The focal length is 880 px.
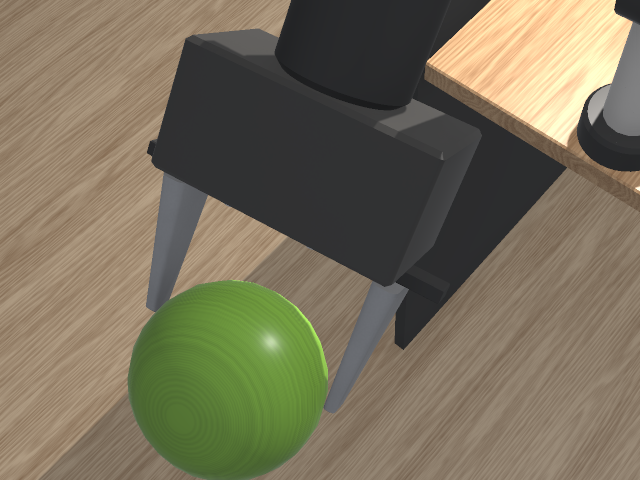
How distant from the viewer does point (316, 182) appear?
291mm

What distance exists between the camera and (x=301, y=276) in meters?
1.610

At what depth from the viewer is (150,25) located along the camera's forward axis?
76.72 inches

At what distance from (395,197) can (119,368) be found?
1335mm

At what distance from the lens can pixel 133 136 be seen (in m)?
1.795

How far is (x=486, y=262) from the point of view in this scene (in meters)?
1.601

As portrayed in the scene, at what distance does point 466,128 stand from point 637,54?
47.2cm

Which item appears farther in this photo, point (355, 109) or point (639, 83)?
point (639, 83)

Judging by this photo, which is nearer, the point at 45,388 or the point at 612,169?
the point at 612,169

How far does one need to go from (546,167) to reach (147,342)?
1328 millimetres

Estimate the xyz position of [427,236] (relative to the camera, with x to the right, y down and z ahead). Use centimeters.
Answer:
(3.8, -0.1, 31.1)

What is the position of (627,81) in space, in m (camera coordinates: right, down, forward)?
(0.262, -0.135, 0.748)

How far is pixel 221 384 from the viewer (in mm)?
314

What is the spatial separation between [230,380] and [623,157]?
586 mm

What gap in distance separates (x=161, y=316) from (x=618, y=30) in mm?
722

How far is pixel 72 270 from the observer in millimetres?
1645

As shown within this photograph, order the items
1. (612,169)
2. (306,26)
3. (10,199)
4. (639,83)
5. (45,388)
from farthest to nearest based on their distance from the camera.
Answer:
(10,199), (45,388), (612,169), (639,83), (306,26)

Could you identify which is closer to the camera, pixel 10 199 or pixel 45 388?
pixel 45 388

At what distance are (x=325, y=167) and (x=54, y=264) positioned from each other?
1456 mm

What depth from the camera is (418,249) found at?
307mm

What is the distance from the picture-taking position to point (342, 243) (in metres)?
0.293

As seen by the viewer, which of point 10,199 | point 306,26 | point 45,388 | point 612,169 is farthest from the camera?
point 10,199

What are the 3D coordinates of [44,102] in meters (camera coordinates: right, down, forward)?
(-0.581, -0.290, 1.855)
